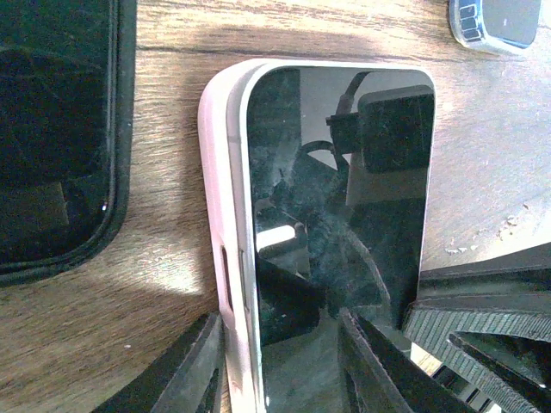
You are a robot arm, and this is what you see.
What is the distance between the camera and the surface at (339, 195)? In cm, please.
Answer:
Somewhere near 9.1 cm.
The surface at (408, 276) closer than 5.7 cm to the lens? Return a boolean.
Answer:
False
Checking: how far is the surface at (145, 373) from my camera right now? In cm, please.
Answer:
It's roughly 6.0 cm from the lens.
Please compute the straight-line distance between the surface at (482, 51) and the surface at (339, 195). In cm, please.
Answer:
Looks like 12.0 cm.
